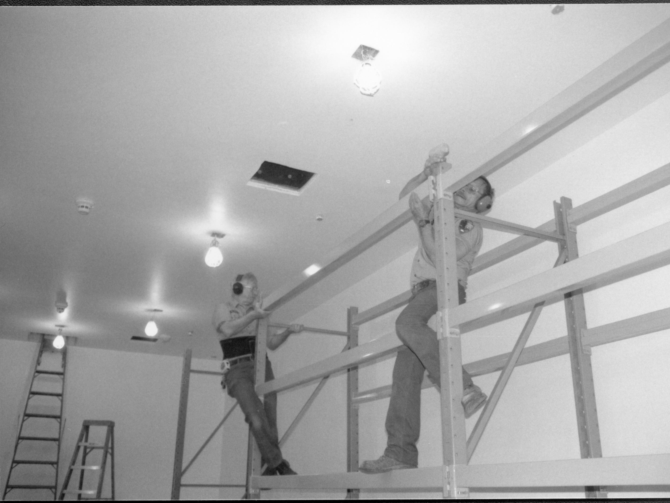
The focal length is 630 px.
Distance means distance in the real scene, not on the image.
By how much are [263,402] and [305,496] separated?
218cm

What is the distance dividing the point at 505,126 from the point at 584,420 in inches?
66.7

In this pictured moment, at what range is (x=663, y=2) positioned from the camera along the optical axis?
2637mm

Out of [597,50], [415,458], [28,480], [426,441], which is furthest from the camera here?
[28,480]

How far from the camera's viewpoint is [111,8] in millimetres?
2867

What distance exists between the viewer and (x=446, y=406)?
219 centimetres

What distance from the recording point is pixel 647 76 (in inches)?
125

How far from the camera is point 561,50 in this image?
308cm

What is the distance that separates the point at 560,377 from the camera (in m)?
3.53

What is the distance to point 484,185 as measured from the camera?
2918 millimetres

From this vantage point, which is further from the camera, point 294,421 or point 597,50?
point 294,421

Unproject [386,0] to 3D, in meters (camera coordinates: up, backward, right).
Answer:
(0.83, -2.07, 0.17)

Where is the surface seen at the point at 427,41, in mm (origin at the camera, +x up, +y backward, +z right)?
(1004, -2994, 441)

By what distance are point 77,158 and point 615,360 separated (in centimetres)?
349

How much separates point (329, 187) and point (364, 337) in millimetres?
1743

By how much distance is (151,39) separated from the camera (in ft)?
9.98

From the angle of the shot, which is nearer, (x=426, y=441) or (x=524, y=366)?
(x=524, y=366)

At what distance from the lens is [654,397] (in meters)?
3.01

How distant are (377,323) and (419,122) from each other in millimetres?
2299

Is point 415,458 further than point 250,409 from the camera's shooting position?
No

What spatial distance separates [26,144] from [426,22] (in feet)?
8.71

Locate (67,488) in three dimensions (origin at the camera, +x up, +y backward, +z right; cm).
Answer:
(-350, -926, -395)

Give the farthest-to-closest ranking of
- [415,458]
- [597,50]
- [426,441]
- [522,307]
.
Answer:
1. [426,441]
2. [522,307]
3. [597,50]
4. [415,458]
